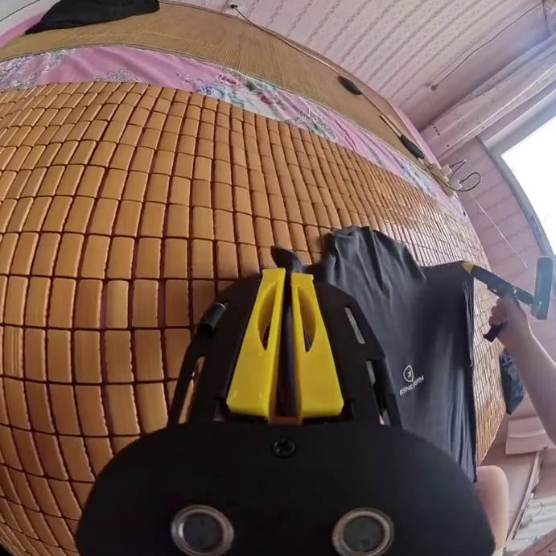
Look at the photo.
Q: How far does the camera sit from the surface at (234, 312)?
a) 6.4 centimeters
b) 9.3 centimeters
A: b
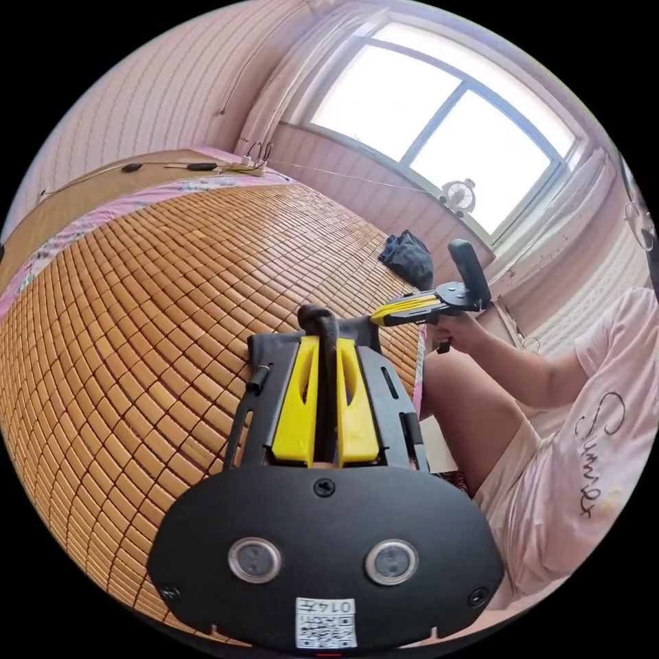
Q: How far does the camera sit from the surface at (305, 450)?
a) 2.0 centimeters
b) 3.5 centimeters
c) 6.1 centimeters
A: c
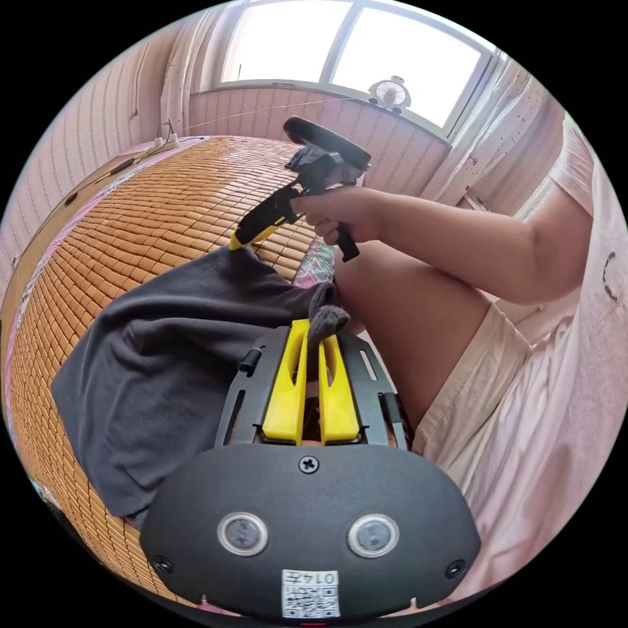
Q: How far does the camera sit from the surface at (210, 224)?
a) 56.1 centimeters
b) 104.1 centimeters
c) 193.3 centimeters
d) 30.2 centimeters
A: d
